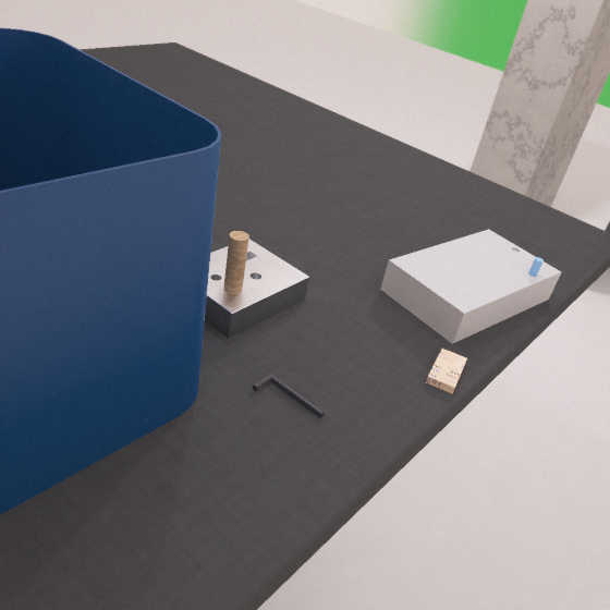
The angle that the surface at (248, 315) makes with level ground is 90 degrees.
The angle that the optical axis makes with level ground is 35 degrees.
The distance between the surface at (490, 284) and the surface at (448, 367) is 13.2 cm.
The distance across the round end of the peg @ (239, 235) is 1.8 cm.
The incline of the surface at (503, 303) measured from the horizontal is 89 degrees.
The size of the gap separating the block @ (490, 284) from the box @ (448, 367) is 2.6 cm.
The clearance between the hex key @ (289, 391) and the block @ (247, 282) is 6.2 cm.
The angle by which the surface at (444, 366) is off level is 0 degrees.
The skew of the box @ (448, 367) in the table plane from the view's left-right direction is 64 degrees.
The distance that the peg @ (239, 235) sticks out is 6.0 cm.
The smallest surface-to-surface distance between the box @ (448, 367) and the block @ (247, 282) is 15.1 cm.
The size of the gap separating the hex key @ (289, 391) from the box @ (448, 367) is 11.4 cm.
